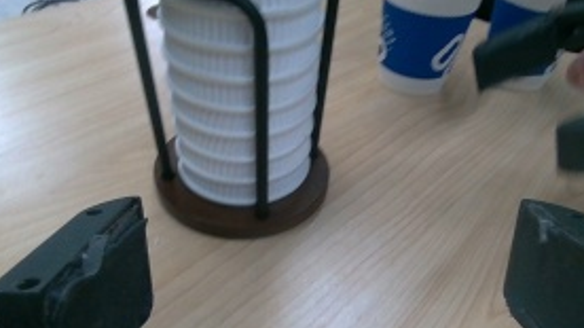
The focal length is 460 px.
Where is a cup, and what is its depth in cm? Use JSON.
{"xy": [430, 7], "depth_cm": 32.5}
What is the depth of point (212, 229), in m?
0.252
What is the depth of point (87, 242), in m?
0.080
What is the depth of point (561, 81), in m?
0.422
